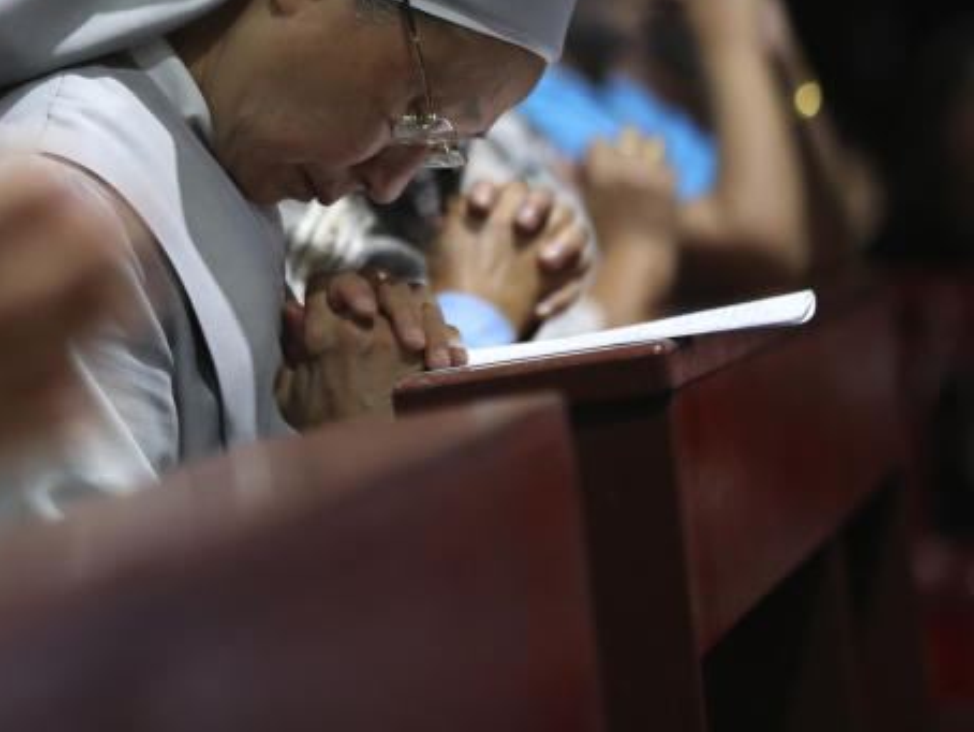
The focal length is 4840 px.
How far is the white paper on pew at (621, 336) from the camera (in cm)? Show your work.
Endpoints: (466, 365), (816, 305)
Physical span ≈ 33.4 cm
Apparent span = sqrt((816 - 466)^2 + (365 - 305)^2) = 355 px
Depth = focal length * physical span / apparent span = 4840 * 33.4 / 355 = 455.4 cm
